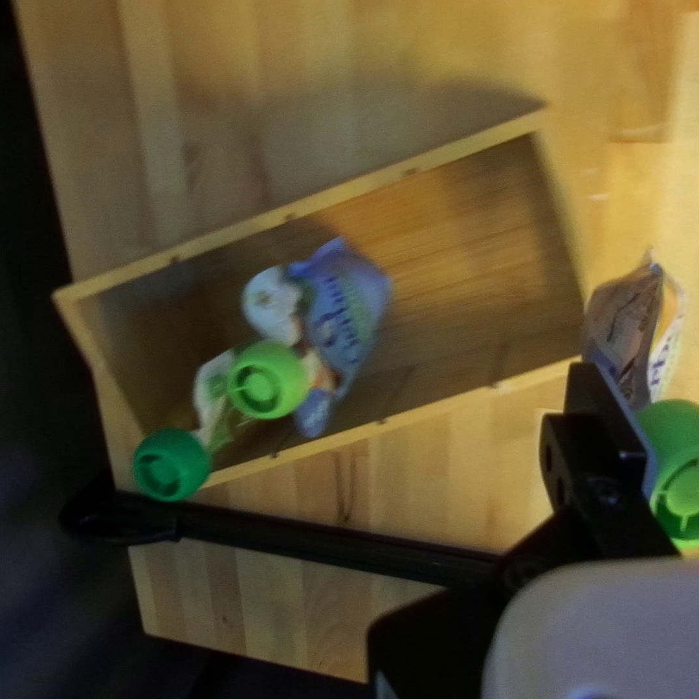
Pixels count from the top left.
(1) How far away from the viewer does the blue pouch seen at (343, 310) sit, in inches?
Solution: 14.1 inches
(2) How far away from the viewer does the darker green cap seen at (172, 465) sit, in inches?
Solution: 11.9 inches
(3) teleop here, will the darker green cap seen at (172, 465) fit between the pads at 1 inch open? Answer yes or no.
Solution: No
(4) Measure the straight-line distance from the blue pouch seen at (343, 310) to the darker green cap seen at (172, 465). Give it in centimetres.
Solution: 11.6 centimetres
